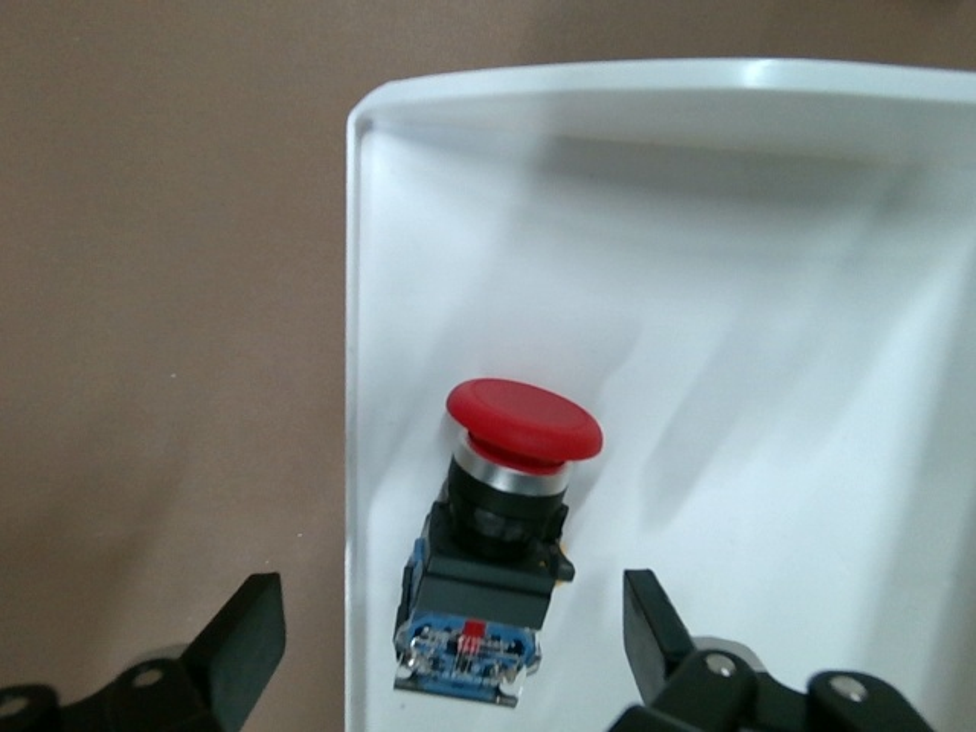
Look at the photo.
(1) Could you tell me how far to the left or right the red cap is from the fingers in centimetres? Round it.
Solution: right by 2
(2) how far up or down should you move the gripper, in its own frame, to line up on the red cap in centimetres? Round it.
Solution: up by 5
